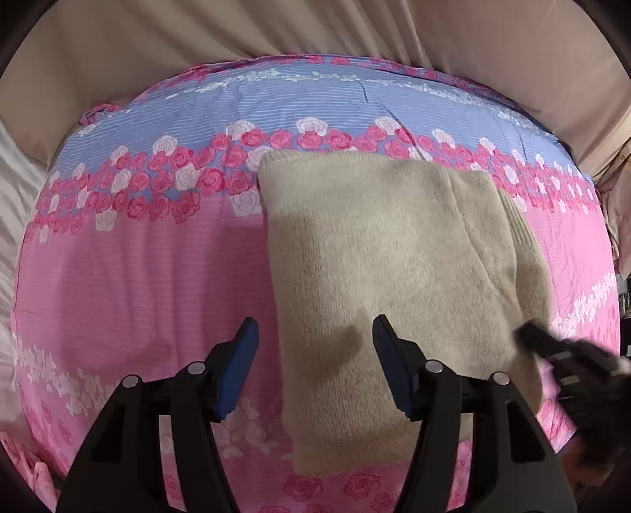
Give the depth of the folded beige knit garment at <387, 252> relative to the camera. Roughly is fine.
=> Roughly 155 mm.
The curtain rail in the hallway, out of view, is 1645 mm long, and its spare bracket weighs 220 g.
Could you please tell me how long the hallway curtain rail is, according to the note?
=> The hallway curtain rail is 1645 mm long.
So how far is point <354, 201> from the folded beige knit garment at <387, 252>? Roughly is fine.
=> ~46 mm
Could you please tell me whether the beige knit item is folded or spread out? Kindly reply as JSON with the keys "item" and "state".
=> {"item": "beige knit item", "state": "folded"}
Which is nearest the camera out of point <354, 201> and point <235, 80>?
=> Point <354, 201> is the nearer one.
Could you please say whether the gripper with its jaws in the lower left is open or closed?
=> It is open.
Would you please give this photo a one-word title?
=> Laundry
